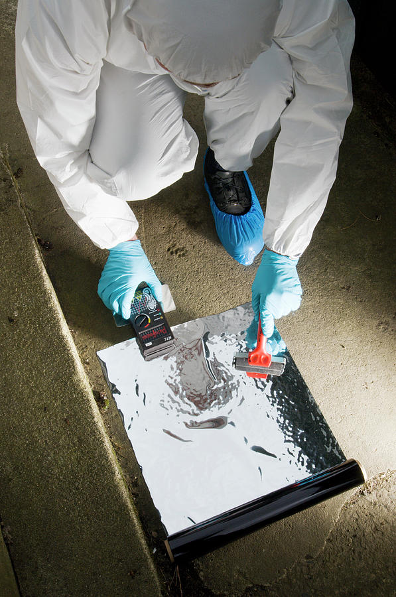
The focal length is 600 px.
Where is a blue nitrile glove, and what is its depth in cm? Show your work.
Pixel: (275, 290)
Opposite edges: (267, 337), (281, 255)
Size in the image = √((281 − 267)² + (337 − 255)²) = 83 px
True size ≈ 13.4 cm
Depth = focal length × true size ÷ size in the image = 600 × 13.4 ÷ 83 = 96.9 cm
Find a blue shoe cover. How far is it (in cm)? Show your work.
Pixel: (240, 229)
Opposite edges: (243, 172), (249, 265)
Size in the image = √((249 − 243)² + (265 − 172)²) = 93 px
True size ≈ 15.9 cm
Depth = focal length × true size ÷ size in the image = 600 × 15.9 ÷ 93 = 102.6 cm
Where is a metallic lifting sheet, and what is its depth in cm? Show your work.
Pixel: (215, 421)
Opposite edges: (97, 353), (316, 473)
Size in the image = √((316 − 97)² + (473 − 353)²) = 250 px
True size ≈ 38.5 cm
Depth = focal length × true size ÷ size in the image = 600 × 38.5 ÷ 250 = 92.4 cm
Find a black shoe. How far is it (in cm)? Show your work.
Pixel: (227, 187)
Opposite edges: (205, 156), (245, 213)
Size in the image = √((245 − 205)² + (213 − 156)²) = 70 px
True size ≈ 12.2 cm
Depth = focal length × true size ÷ size in the image = 600 × 12.2 ÷ 70 = 104.6 cm
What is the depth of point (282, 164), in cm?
83.8
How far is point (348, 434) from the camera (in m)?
0.94
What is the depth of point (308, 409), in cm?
93.8
